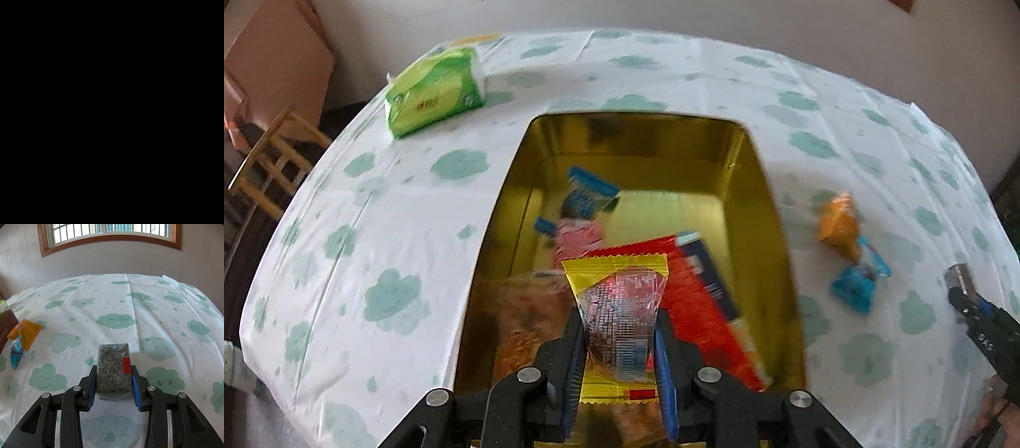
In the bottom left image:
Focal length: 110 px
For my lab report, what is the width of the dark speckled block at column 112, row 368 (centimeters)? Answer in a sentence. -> It's about 3.5 centimeters across.
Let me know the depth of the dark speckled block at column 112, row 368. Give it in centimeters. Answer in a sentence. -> It's about 10.5 centimeters away.
